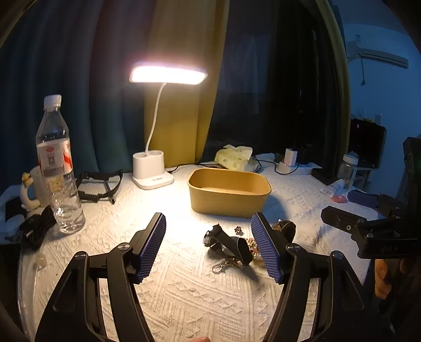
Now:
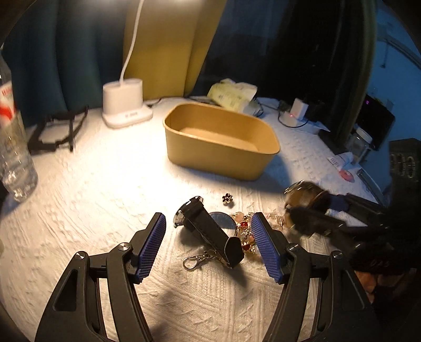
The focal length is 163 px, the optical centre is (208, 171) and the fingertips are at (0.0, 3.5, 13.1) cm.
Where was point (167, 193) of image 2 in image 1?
[195, 229]
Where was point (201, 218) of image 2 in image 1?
[221, 236]
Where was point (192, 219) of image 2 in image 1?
[215, 236]
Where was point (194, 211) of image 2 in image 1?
[216, 232]
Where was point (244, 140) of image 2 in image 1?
[246, 191]
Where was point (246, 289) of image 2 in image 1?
[259, 283]
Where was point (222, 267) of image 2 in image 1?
[239, 270]
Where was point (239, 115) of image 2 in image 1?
[241, 173]
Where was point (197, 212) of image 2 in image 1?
[218, 233]
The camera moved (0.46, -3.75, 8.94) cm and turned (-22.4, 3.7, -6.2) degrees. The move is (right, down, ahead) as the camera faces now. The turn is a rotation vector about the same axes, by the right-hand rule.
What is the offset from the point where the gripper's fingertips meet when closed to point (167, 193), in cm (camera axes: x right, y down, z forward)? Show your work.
Match in image 1: (195, 229)
Lens distortion: too large to triangulate
Depth by eye ≈ 18.9 cm
Right of the camera ≈ -4.9 cm
Down from the camera ≈ 2.6 cm
From the fingertips = (right, down, depth) − fingertips = (-4.9, 2.6, 18.9) − (0.0, 3.5, 13.1) = (-4.9, -0.9, 5.8) cm
If I closed now, would that point be between the fingertips? no
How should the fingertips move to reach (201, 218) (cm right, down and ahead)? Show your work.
Match in image 1: (221, 236)
Lens distortion: small
With the camera's turn undone = (221, 236) rotated by (22.4, -3.7, 6.2) degrees = (207, 170)
Parallax in y = 170 − 218 = -48 px
Pixels from centre = 170 − 171 = -1 px
Depth = (focal length × move down − pixels from centre × move ahead) ÷ parallax = (163 × (-3.75) − (-1) × 8.94) ÷ (-48) = (-611.25 − (-8.94)) ÷ (-48) = -602.31 ÷ (-48) = 12.5 cm
Right of the camera = (x − centre x) × depth ÷ focal length = (201 − 208) × 12.5 ÷ 163 = -0.5 cm
Down from the camera = (y − centre y) × depth ÷ focal length = (218 − 171) × 12.5 ÷ 163 = 3.6 cm
From the fingertips = (right, down, depth) − fingertips = (-0.5, 3.6, 12.5) − (0.0, 3.5, 13.1) = (-0.5, 0.1, -0.6) cm
If I closed now, would that point be between the fingertips? yes
